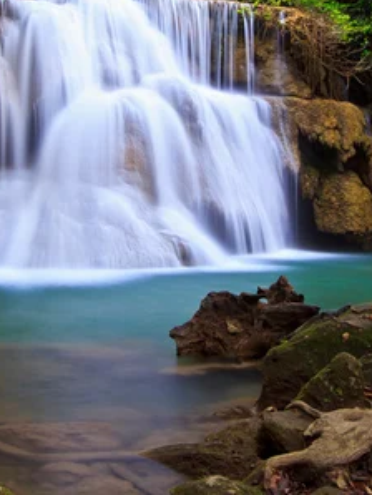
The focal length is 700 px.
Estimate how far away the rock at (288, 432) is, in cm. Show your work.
Edge pixels: (259, 421), (313, 421)
Real size: about 23.3 cm
Size in pixels = 313 - 259 = 54 px
Distance from the camera = focal length * real size / size in pixels = 700 * 23.3 / 54 = 302.0 cm
